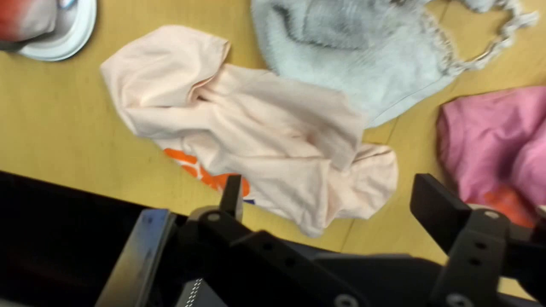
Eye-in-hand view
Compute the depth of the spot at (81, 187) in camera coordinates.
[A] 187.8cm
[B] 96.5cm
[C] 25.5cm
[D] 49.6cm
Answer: D
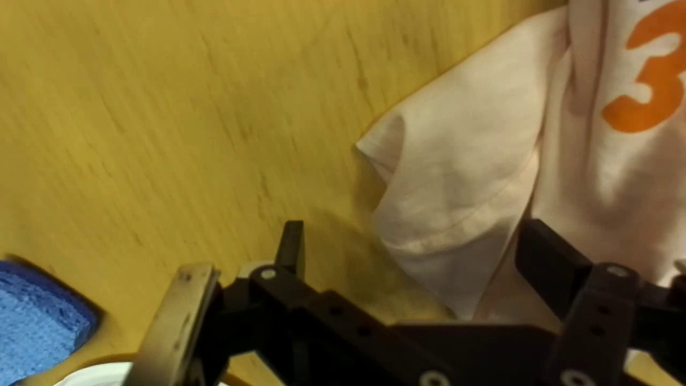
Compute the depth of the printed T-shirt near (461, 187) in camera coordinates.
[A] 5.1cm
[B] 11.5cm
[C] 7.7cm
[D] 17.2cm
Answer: D
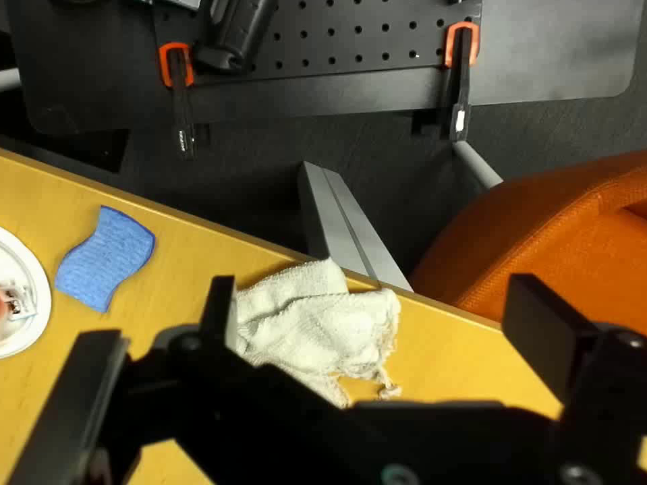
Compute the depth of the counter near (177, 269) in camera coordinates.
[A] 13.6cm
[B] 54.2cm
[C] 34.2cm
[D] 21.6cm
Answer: B
